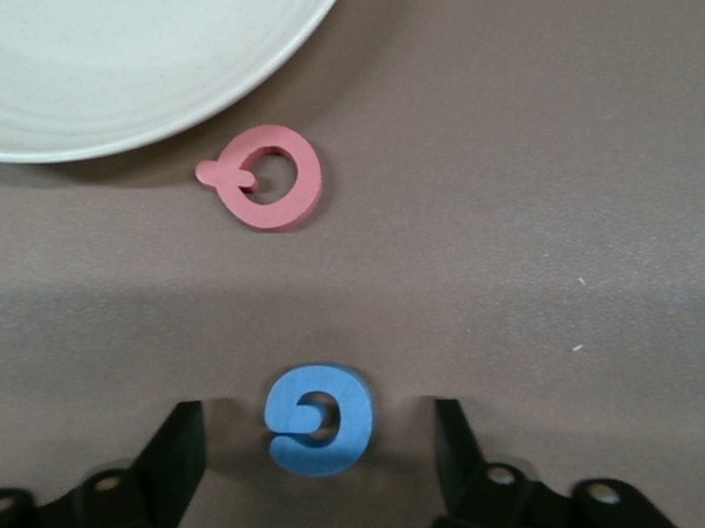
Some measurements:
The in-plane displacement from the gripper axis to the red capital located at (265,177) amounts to 17 millimetres to the left and 76 millimetres up.
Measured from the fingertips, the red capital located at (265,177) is 79 millimetres away.
